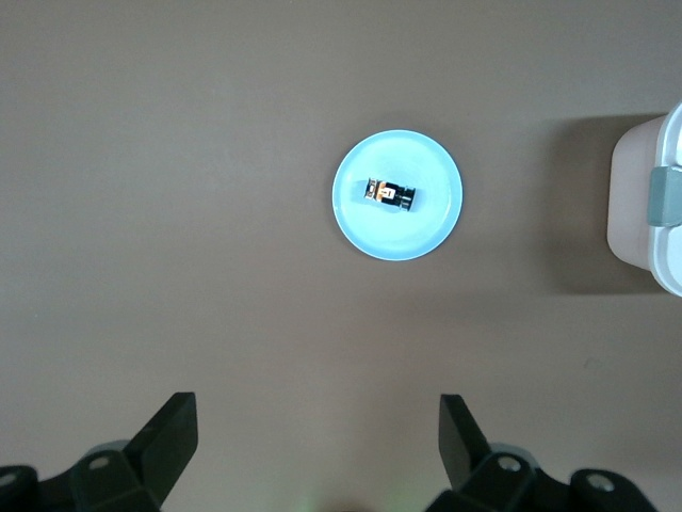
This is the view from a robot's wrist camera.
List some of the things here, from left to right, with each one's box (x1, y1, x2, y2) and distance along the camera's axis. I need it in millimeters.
- light blue plate: [332, 130, 462, 261], 596 mm
- white plastic container: [607, 103, 682, 297], 491 mm

